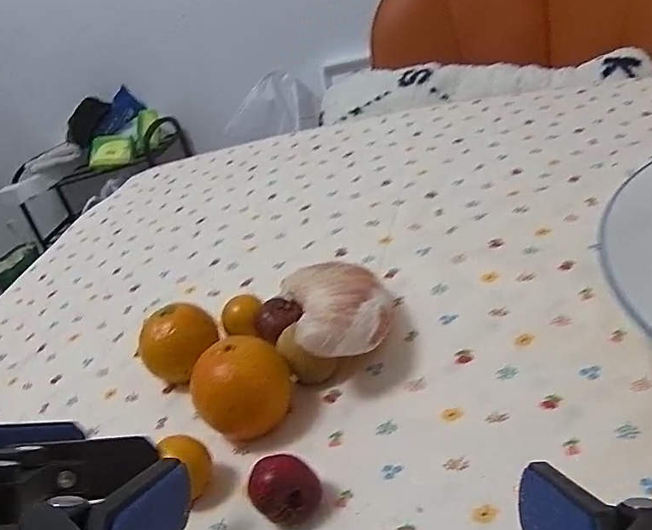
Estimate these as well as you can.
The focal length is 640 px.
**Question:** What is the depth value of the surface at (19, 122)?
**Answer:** Around 213.8 centimeters

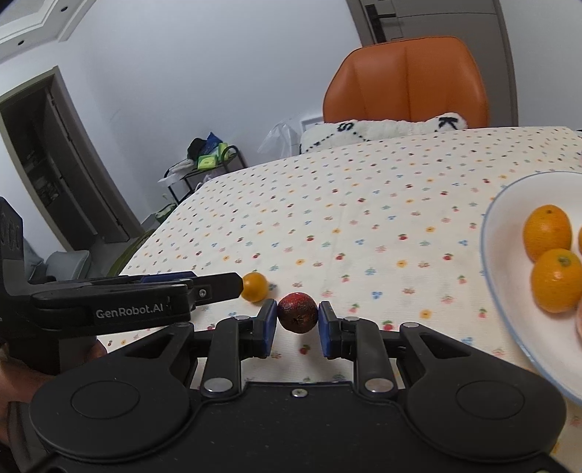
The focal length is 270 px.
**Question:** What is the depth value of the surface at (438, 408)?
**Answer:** Around 4.3 centimeters

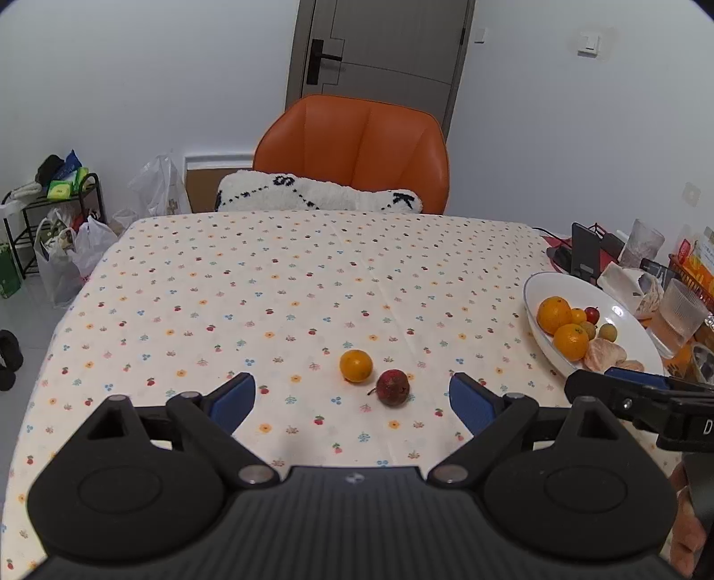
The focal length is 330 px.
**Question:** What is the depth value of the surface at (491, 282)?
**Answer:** Around 39.7 centimeters

